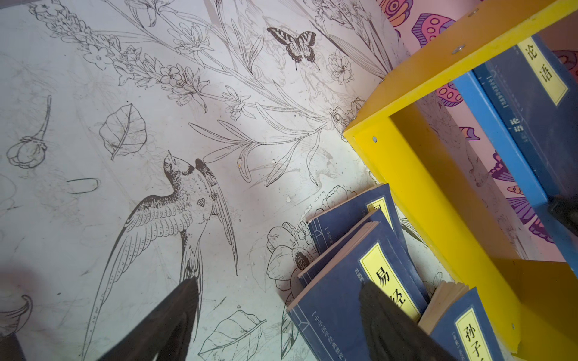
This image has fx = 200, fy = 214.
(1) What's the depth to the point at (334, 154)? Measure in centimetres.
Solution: 28.5 centimetres.
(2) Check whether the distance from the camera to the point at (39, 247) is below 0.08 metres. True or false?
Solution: False.
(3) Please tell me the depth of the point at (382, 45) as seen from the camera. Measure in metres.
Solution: 0.422 metres.
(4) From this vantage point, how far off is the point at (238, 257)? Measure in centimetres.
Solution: 19.4 centimetres.
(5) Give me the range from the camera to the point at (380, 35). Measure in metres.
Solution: 0.426 metres.
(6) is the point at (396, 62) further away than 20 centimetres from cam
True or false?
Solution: True.
